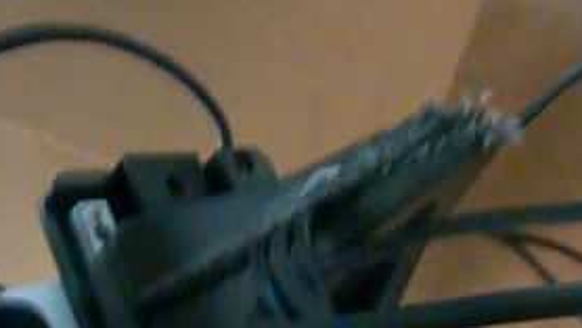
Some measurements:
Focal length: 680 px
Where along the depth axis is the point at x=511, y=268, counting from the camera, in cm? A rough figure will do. The camera is 60 cm from the point at x=511, y=268.
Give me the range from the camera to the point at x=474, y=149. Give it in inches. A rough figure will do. It's 5 in away.
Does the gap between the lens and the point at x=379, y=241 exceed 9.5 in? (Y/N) N
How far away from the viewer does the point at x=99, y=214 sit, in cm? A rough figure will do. It's about 18 cm away.
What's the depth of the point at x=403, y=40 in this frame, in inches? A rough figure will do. I'd say 35 in.
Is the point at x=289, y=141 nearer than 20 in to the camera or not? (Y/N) N
